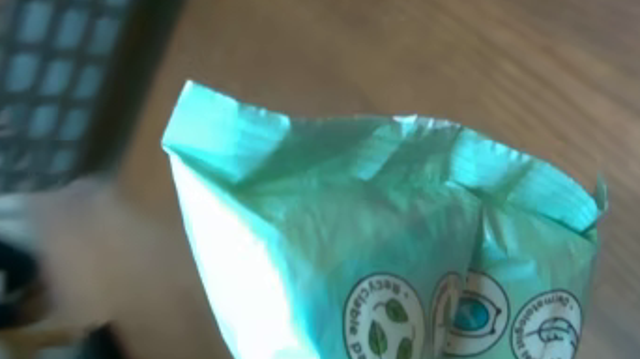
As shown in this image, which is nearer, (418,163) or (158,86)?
(418,163)

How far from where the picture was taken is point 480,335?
0.319ft

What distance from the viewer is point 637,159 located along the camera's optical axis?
0.717 feet

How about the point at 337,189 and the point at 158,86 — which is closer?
the point at 337,189

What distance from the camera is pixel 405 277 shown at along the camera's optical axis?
3.31 inches

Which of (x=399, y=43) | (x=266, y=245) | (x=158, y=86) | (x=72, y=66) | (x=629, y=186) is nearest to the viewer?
(x=266, y=245)

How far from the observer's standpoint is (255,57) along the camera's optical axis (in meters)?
0.395

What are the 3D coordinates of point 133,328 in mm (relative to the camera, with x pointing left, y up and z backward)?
(148, -120, -485)

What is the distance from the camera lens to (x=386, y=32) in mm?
316

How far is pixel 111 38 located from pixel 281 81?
140mm

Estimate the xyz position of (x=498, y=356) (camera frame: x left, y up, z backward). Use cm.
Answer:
(-3.0, -2.9, -9.7)

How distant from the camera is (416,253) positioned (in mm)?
86

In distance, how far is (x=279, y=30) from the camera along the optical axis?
38.0 centimetres

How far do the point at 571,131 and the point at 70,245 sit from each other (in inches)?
19.35

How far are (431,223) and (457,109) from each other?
20.0 centimetres

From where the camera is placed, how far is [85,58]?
1.422 ft

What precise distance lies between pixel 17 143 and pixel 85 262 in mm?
155

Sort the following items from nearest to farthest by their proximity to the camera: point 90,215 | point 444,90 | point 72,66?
point 444,90, point 72,66, point 90,215

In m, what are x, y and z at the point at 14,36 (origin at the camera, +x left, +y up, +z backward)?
(0.189, 0.088, -0.395)

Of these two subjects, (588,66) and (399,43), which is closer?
(588,66)

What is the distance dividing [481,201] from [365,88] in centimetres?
23.0

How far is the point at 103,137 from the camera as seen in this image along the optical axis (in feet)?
1.610

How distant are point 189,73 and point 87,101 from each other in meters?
0.078
